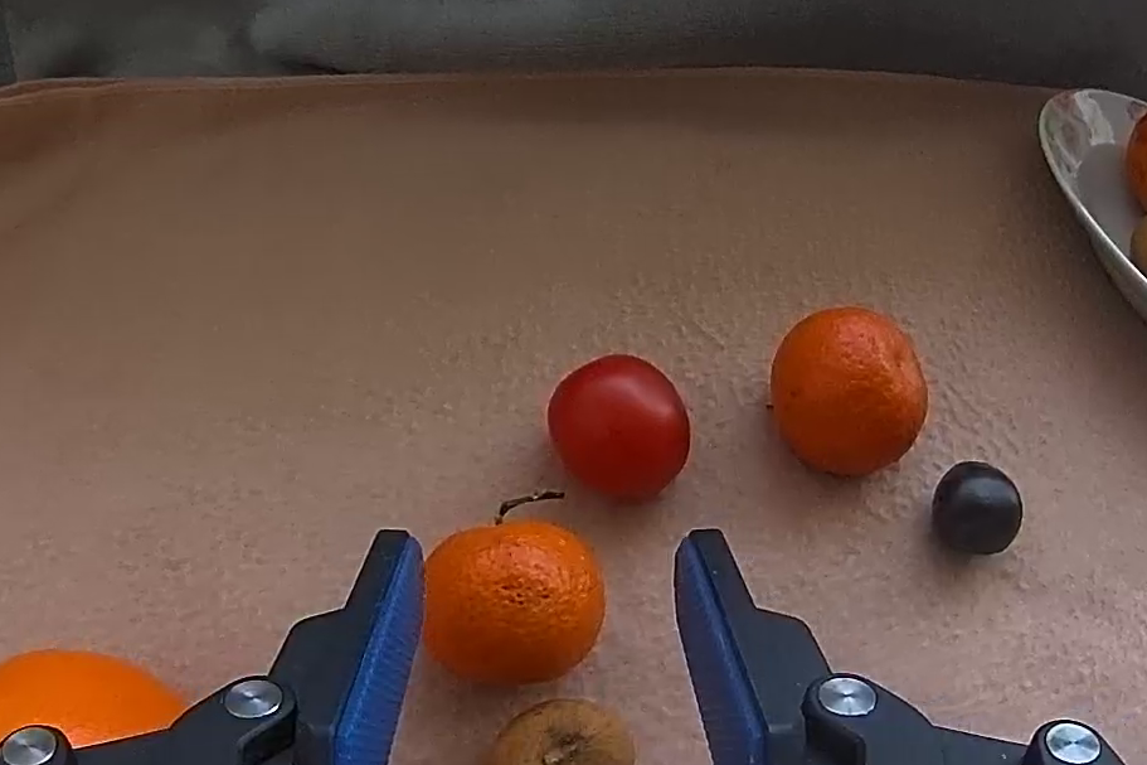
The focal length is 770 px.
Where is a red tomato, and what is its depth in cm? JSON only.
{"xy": [617, 420], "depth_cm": 16.6}
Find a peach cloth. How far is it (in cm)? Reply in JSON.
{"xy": [184, 340], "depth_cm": 19.8}
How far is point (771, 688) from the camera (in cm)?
7.9
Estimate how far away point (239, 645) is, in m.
0.148
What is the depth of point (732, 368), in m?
0.202
